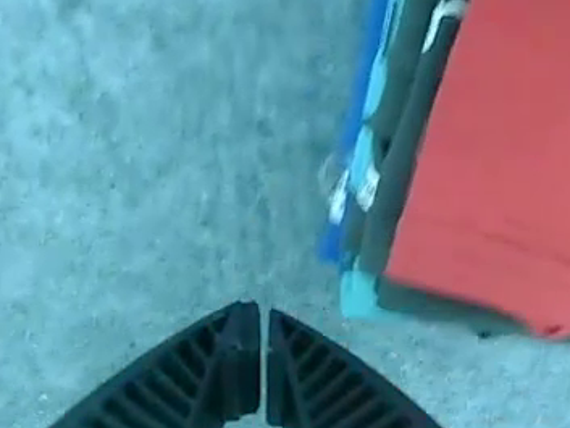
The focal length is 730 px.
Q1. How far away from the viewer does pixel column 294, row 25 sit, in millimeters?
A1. I'd say 232 millimeters.

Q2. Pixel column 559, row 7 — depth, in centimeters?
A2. It's 17.4 centimeters away.

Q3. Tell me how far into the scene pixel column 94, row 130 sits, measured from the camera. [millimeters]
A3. 239 millimeters, roughly.

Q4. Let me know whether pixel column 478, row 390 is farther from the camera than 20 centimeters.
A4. yes

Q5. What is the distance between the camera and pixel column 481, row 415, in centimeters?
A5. It's 27.4 centimeters away.

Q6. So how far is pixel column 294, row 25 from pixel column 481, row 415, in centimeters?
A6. About 16.0 centimeters, straight-line.

